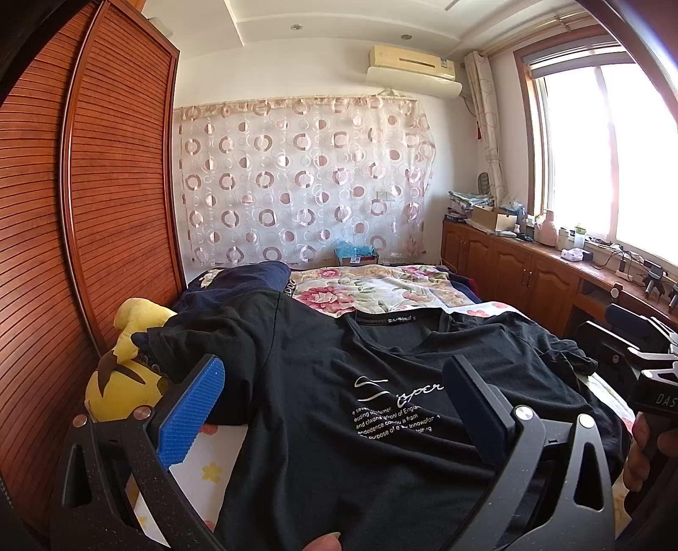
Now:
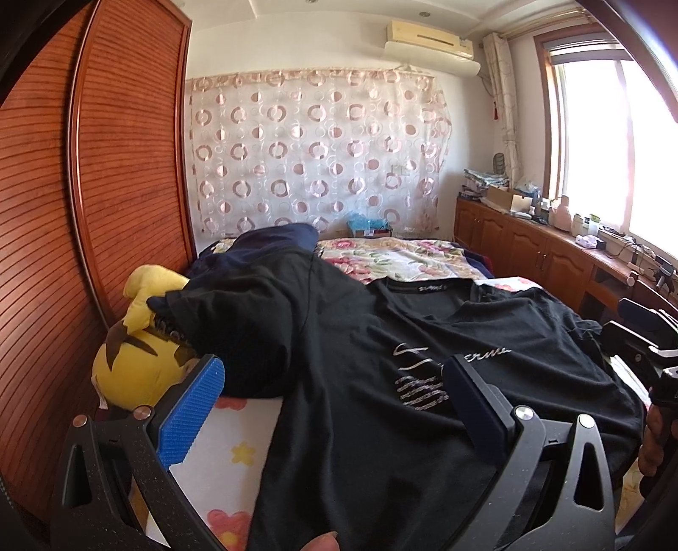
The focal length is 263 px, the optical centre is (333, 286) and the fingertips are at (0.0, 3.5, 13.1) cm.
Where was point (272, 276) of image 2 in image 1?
[238, 316]
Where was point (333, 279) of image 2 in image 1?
[299, 316]
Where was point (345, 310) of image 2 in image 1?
[310, 344]
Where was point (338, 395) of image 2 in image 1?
[297, 424]
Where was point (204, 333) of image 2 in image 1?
[179, 367]
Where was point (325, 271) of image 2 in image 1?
[291, 309]
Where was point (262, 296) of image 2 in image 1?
[228, 335]
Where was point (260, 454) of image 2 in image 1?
[225, 473]
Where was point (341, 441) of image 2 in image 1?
[296, 465]
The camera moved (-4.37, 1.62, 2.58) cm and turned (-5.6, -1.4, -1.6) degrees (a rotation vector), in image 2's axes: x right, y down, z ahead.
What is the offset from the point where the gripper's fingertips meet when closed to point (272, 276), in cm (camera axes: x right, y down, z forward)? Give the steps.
Same point in image 1: (238, 316)
Lens distortion: too large to triangulate
Depth ≈ 30.2 cm
Right of the camera = (x − centre x) × depth ÷ focal length = (272 − 333) × 30.2 ÷ 263 = -7.0 cm
Down from the camera = (y − centre y) × depth ÷ focal length = (276 − 286) × 30.2 ÷ 263 = -1.1 cm
From the fingertips = (right, down, depth) − fingertips = (-7.0, -1.1, 30.2) − (0.0, 3.5, 13.1) = (-7.0, -4.6, 17.1) cm
Between the fingers? no
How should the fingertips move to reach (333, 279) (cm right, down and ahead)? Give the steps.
Same point in image 1: (299, 316)
Lens distortion: small
Without the rotation = (299, 316) rotated by (5.6, 1.4, 1.6) degrees = (305, 289)
Disparity in x = 305 − 333 = -28 px
Pixels from centre = 305 − 333 = -28 px
Depth = (focal length × move right − pixels from centre × move ahead) ÷ disparity = (263 × (-4.37) − (-28) × 2.58) ÷ (-28) = (-1149.31 − (-72.24)) ÷ (-28) = -1077.07 ÷ (-28) = 38.5 cm
Right of the camera = (x − centre x) × depth ÷ focal length = (333 − 333) × 38.5 ÷ 263 = 0.0 cm
Down from the camera = (y − centre y) × depth ÷ focal length = (279 − 286) × 38.5 ÷ 263 = -1.0 cm
From the fingertips = (right, down, depth) − fingertips = (0.0, -1.0, 38.5) − (0.0, 3.5, 13.1) = (0.0, -4.5, 25.4) cm
Between the fingers? no
